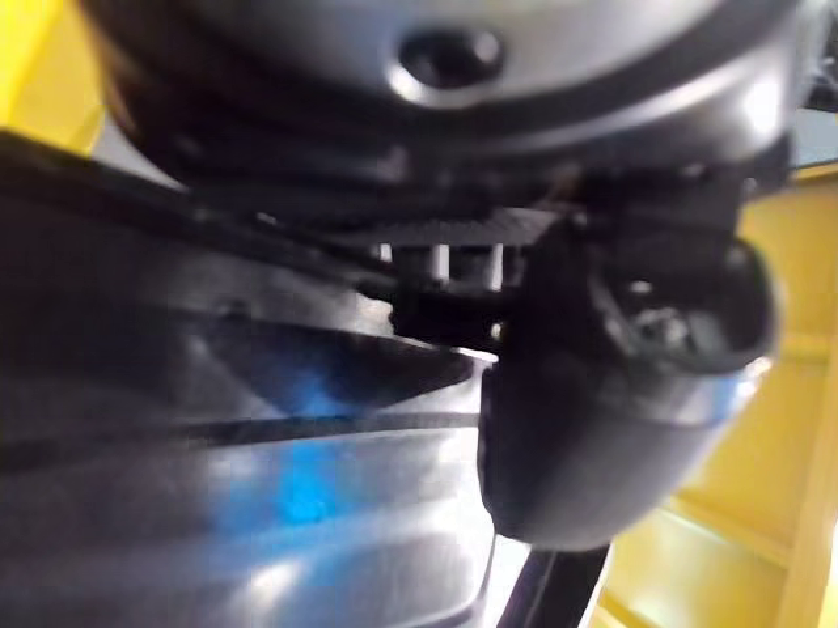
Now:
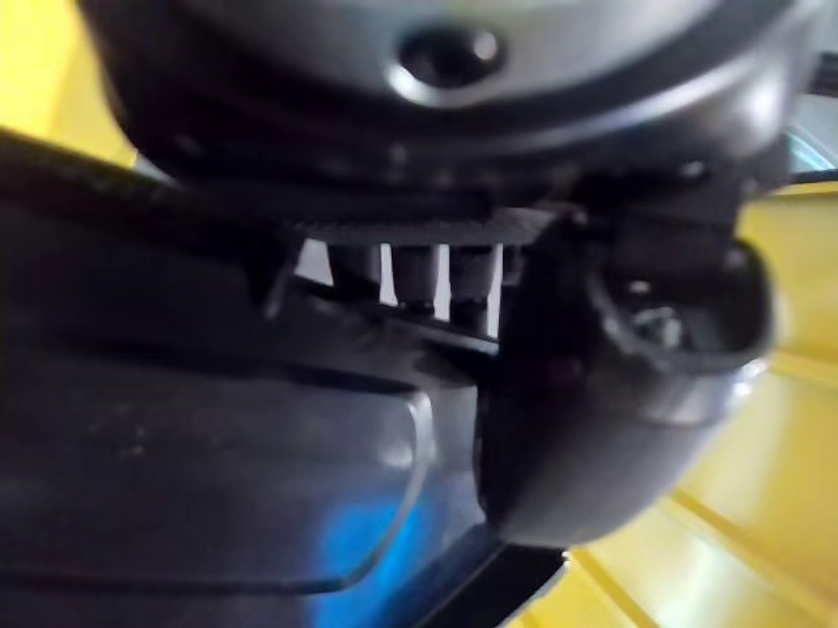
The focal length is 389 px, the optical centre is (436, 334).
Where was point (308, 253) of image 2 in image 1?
hidden
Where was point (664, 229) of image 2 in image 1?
on the gripper
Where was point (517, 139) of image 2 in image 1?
on the gripper
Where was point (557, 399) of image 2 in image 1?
on the gripper
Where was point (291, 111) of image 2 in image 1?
on the gripper
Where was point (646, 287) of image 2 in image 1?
on the gripper
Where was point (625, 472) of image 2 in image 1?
on the gripper
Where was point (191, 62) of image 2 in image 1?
on the gripper
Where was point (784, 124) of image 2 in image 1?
on the gripper
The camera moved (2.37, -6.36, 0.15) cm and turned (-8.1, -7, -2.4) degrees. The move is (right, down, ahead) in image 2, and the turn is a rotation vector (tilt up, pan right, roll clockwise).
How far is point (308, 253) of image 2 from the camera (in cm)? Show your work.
Match in image 1: hidden, so can't triangulate
Estimated depth ≈ 13.1 cm
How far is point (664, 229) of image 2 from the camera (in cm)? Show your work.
Match in image 1: it moves with the camera, so can't triangulate
Estimated depth ≈ 5.2 cm
